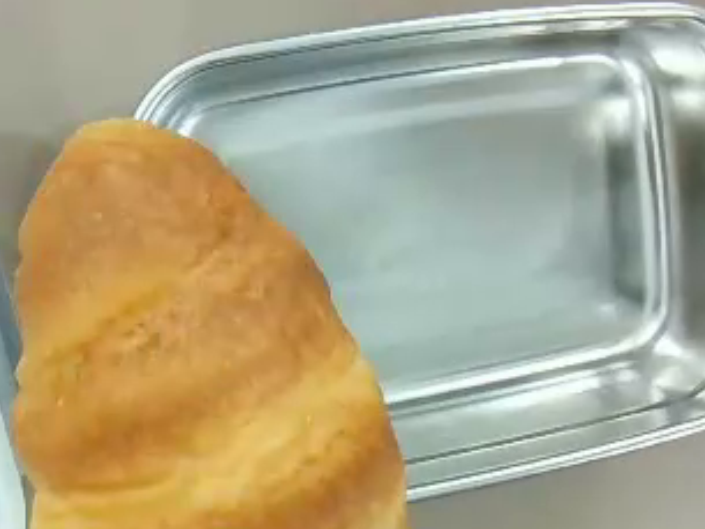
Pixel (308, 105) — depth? 10.0 inches
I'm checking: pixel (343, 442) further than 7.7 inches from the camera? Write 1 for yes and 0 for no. 0
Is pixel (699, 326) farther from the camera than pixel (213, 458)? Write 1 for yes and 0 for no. 1
